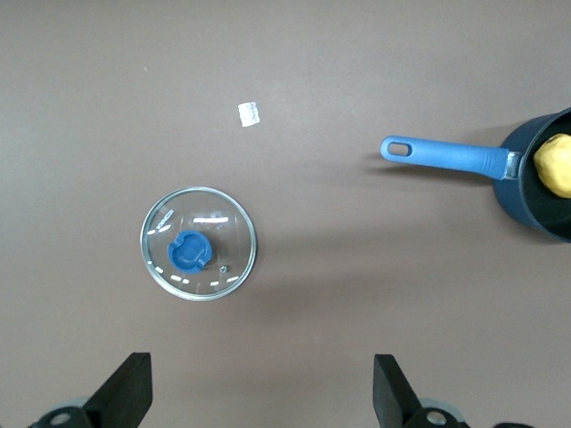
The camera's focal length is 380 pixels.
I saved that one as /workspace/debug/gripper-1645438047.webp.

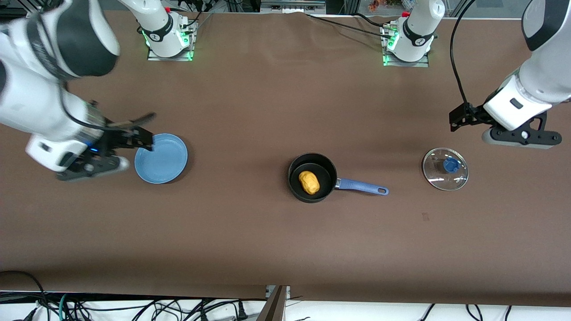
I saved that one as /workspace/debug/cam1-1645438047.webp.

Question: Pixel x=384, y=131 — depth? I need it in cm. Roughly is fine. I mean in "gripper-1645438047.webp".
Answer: Its depth is about 53 cm.

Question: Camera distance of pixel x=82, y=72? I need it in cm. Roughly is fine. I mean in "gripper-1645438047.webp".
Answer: Maybe 53 cm.

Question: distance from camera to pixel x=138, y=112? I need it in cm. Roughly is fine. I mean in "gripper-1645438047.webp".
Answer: It's 54 cm away.

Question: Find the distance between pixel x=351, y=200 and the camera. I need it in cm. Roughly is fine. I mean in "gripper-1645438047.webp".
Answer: Somewhere near 54 cm.

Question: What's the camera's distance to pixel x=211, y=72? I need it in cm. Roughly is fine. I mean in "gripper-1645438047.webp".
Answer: I'd estimate 53 cm.

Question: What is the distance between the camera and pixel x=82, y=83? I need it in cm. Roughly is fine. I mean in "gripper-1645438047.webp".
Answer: Maybe 54 cm.

